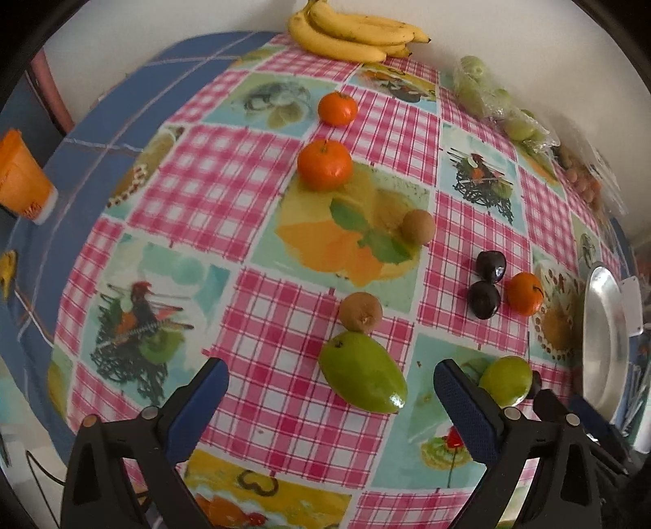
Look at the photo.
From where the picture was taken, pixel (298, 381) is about 5.6 inches away.
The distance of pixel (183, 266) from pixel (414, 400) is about 7.1 inches.
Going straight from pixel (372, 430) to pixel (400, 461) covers 1.3 inches.
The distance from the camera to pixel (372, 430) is 5.4 inches.
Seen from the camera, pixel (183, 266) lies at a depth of 5.9 inches.
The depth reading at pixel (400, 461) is 5.2 inches.
